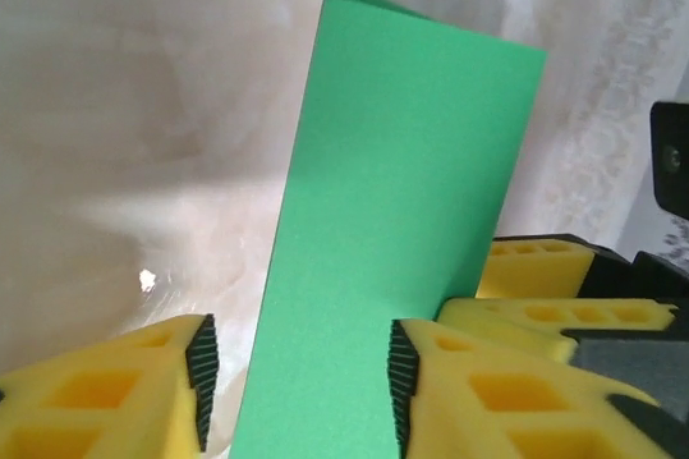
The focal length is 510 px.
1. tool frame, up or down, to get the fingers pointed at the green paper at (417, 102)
Up
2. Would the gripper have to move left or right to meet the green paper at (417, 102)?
Right
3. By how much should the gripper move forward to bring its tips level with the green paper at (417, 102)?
5.2 centimetres
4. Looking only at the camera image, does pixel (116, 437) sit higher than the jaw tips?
No
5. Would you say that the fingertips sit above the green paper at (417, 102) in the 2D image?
No
